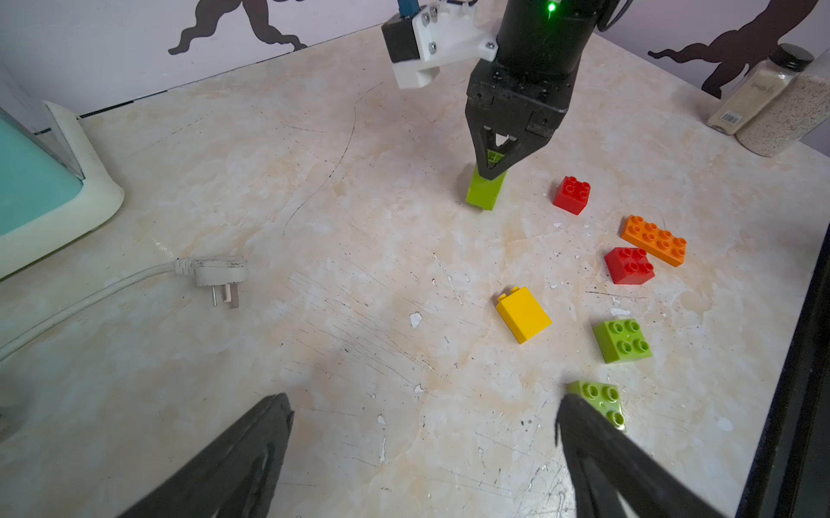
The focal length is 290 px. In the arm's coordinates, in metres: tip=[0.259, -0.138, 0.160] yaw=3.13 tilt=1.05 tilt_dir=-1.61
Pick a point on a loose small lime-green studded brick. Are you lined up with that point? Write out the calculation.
Loose small lime-green studded brick: pixel (600, 397)
Spot straight below the gripper: (406, 433)
Offset right in the picture ≈ 0.153 m
Offset up in the picture ≈ 0.023 m
Picture right, in the arm's axes = (cos(yaw), sin(yaw)) = (cos(3.13), sin(3.13)) = (-1.000, 0.012)
Picture up, in the arm's axes = (-sin(yaw), cos(yaw)) = (-0.012, -1.000)
Move = offset right × picture right + offset up × picture up = 0.153 × (-1.000, 0.012) + 0.023 × (-0.012, -1.000) = (-0.153, -0.021) m
New position = tip + move = (0.259, -0.138) + (-0.153, -0.021) = (0.106, -0.159) m
Length of the move = √((-0.153)² + (-0.021)²) = 0.154 m
Lined up (within 0.02 m)? 0.154 ≥ 0.02, so no
